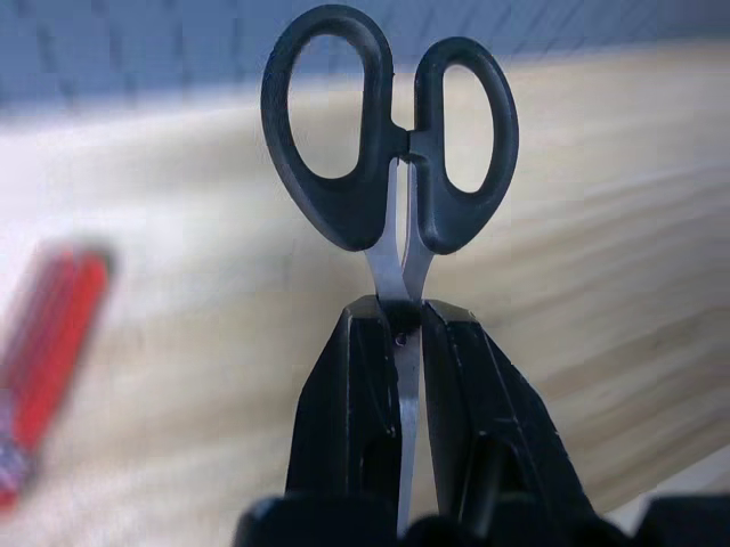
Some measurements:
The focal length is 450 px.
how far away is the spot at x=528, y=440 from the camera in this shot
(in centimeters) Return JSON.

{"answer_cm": 6.6}

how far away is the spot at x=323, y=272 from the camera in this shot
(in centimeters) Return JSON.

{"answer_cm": 19.8}

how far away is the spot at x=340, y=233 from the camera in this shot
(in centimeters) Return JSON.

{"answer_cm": 9.6}

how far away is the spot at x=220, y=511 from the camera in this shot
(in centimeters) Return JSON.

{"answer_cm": 15.6}

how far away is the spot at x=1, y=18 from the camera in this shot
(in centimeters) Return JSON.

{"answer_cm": 15.5}

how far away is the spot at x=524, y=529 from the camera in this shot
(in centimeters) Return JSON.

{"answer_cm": 5.2}

